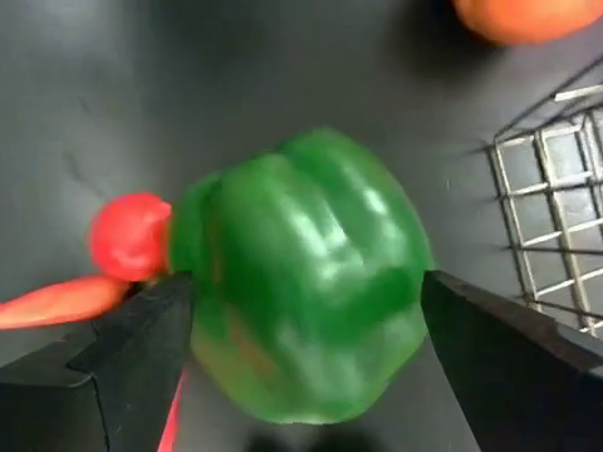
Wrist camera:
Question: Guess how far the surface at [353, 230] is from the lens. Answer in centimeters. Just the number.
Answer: 11.2

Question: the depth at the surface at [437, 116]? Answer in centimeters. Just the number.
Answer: 20.1

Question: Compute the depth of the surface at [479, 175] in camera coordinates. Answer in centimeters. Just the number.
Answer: 20.6

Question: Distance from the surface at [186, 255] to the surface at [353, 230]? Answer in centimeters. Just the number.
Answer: 5.1

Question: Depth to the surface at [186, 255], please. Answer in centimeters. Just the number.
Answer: 12.4

